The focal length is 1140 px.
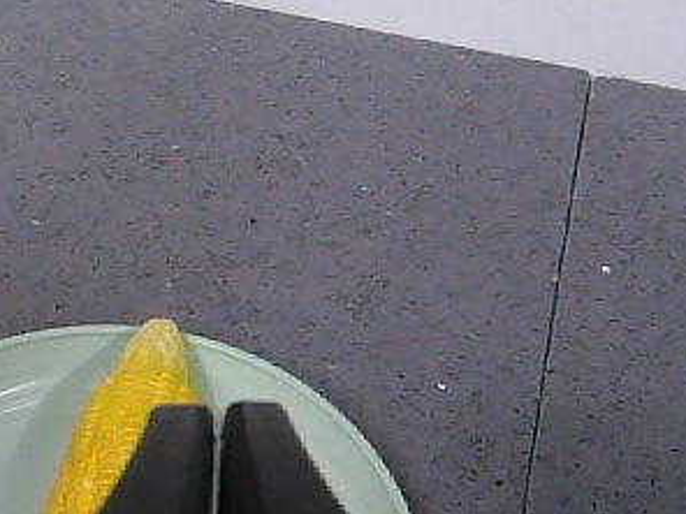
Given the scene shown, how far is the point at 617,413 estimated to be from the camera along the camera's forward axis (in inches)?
17.28

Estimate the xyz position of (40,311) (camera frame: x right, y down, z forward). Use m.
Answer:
(-0.119, 0.022, 0.445)

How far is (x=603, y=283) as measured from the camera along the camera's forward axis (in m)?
0.49

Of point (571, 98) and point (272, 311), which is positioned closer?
point (272, 311)

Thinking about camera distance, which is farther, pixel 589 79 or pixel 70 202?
pixel 589 79

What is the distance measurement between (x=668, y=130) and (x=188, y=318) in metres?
0.26

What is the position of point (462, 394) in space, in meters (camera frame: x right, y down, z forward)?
(0.044, 0.051, 0.437)

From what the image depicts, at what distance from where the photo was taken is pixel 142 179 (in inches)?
20.20

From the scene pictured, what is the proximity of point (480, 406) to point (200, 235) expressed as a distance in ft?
0.46

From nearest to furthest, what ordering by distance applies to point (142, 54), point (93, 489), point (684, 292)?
point (93, 489)
point (684, 292)
point (142, 54)

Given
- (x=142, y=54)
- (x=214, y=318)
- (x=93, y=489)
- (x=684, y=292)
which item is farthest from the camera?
(x=142, y=54)

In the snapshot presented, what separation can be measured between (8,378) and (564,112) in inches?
12.35

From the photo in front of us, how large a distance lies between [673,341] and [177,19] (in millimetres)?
309

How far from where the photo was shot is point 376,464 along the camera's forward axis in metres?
0.37

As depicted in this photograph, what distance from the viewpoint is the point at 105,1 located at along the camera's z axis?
2.051ft

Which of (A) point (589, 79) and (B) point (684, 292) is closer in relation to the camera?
(B) point (684, 292)

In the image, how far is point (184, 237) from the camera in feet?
1.60

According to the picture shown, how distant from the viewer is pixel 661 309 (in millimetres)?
484

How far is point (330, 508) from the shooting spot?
0.10 m

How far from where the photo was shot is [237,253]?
48.3cm

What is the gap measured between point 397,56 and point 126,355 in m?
0.28

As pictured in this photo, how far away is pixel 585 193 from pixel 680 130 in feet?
0.25

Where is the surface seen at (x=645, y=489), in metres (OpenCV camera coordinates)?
(0.103, 0.079, 0.414)
